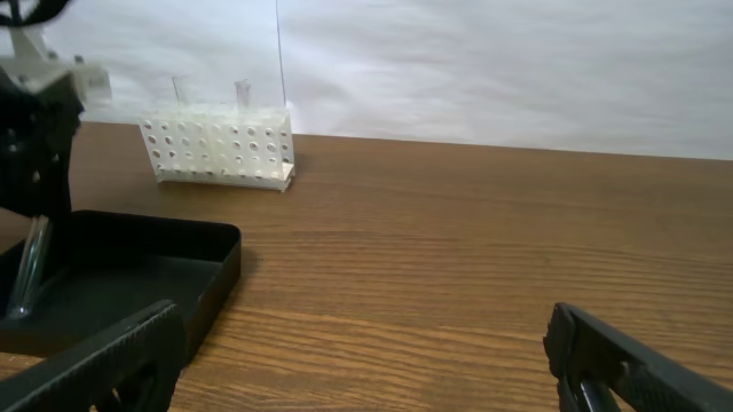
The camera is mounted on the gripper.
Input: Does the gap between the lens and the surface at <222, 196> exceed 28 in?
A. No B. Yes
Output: A.
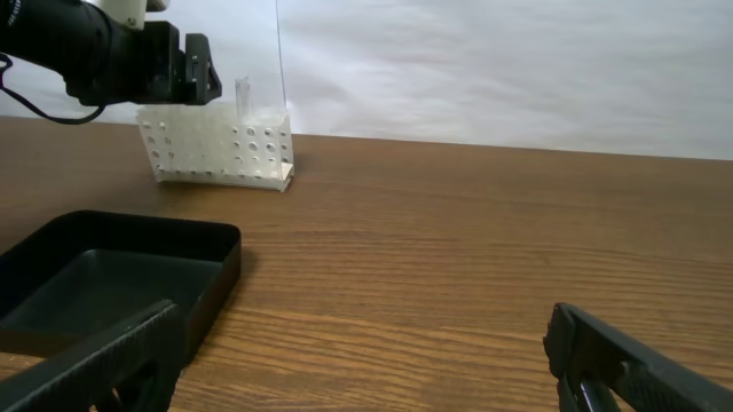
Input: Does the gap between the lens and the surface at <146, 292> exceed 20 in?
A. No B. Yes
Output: A.
